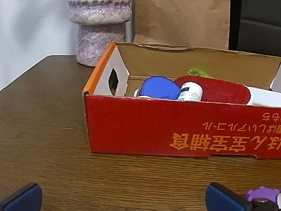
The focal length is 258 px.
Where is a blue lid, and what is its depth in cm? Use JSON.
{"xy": [158, 88], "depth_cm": 32.1}
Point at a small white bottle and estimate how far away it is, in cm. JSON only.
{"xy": [190, 92], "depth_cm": 30.5}
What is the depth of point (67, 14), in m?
0.59
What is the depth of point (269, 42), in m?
0.44
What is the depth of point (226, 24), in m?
0.47
